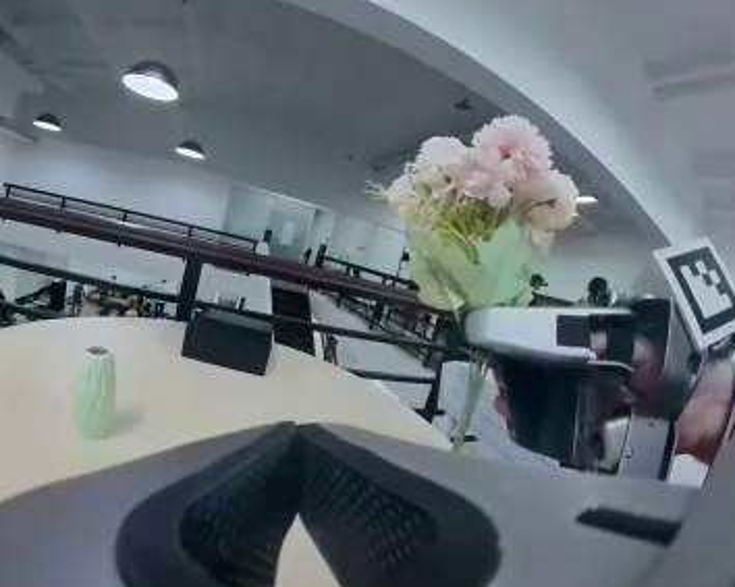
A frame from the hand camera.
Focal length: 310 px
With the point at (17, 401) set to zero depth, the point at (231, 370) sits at 397mm.
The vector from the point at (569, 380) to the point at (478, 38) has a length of 1811mm.
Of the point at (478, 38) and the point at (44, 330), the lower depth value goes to the point at (44, 330).
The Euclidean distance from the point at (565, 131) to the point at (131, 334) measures 2414mm.
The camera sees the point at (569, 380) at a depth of 187mm.
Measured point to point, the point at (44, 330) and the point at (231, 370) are 449mm apart.
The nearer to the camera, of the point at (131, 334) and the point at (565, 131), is the point at (131, 334).
